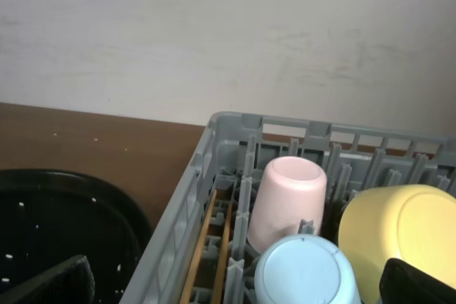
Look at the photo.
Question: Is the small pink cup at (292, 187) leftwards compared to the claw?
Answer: No.

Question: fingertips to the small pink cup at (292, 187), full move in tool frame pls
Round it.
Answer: Right 0.05 m, down 0.05 m and forward 0.15 m.

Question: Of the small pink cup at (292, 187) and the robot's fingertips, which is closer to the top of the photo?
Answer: The small pink cup at (292, 187).

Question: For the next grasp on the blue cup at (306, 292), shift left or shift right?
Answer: Right.

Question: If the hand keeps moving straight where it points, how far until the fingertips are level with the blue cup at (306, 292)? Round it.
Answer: 0.06 m.

